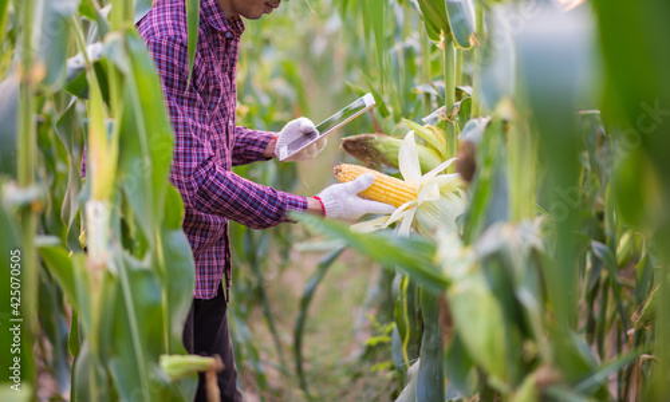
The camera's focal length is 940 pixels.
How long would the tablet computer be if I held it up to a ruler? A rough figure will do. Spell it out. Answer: twenty-six centimetres
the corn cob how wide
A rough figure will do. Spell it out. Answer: six centimetres
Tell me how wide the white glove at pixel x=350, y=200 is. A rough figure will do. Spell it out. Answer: eight centimetres
